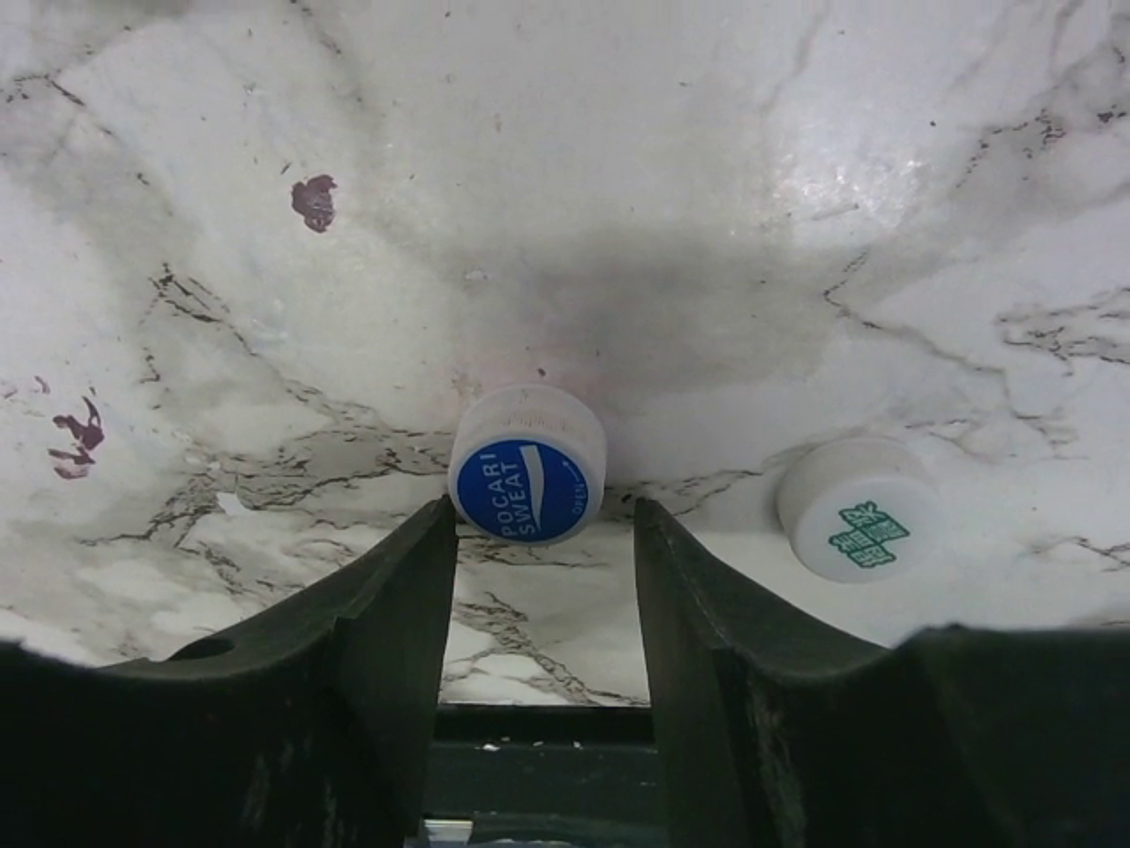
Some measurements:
[INFO] the white cap at [855, 511] measured width: 1.1 in
[INFO] distance from camera to the white cap at [855, 511]: 5.2 in
[INFO] the blue cap at [525, 463] to the white cap at [855, 511] straight line: 2.5 in
[INFO] measured depth of the blue cap at [525, 463]: 5.0 in
